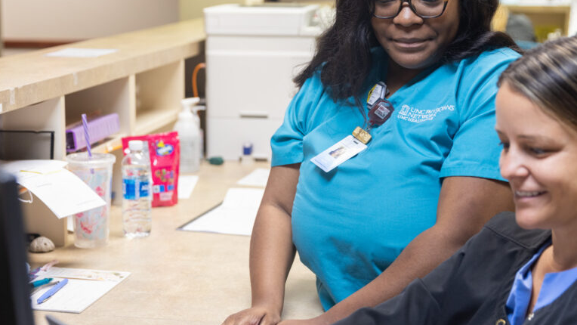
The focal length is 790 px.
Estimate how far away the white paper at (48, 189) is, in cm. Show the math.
Edges: (3, 165), (106, 204)
True span ≈ 22.2 cm
Apparent span = √((106 − 3)² + (204 − 165)²) = 110 px
Distance from the camera = focal length × true span / apparent span = 790 × 22.2 / 110 = 159.4 cm
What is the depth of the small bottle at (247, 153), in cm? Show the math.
Edges: (247, 142), (247, 164)
True span ≈ 7.5 cm
Apparent span = 164 − 142 = 22 px
Distance from the camera = focal length × true span / apparent span = 790 × 7.5 / 22 = 269.3 cm
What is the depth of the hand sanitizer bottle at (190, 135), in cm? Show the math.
Edges: (184, 98), (192, 173)
True span ≈ 23.9 cm
Apparent span = √((192 − 184)² + (173 − 98)²) = 75 px
Distance from the camera = focal length × true span / apparent span = 790 × 23.9 / 75 = 251.7 cm
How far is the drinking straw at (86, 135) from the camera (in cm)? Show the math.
Edges: (83, 113), (89, 157)
True span ≈ 10.2 cm
Apparent span = √((89 − 83)² + (157 − 113)²) = 44 px
Distance from the camera = focal length × true span / apparent span = 790 × 10.2 / 44 = 183.1 cm
